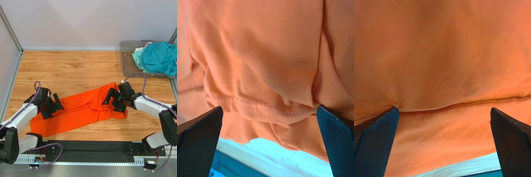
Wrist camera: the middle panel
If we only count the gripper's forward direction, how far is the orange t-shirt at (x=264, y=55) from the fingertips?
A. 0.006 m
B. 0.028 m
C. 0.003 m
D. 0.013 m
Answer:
B
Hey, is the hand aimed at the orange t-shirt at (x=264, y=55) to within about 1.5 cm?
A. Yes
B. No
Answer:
B
